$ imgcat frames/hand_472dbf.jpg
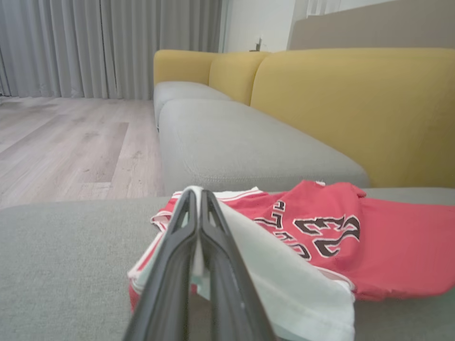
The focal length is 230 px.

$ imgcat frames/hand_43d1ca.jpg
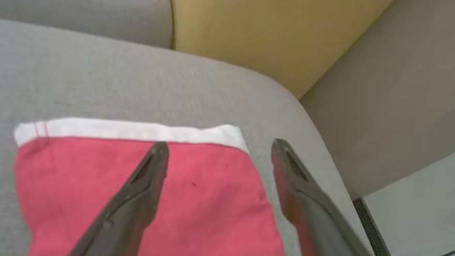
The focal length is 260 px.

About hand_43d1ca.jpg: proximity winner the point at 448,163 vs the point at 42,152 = the point at 42,152
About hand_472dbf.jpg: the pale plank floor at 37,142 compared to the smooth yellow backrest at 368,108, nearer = the smooth yellow backrest
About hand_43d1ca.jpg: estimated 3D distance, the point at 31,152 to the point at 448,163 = 0.68 m
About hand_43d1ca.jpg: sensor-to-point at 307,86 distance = 0.53 m
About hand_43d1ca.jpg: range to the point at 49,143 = 0.15 m
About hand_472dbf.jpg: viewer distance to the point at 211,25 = 3.24 m
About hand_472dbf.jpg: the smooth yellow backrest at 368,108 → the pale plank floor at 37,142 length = 1.88 m
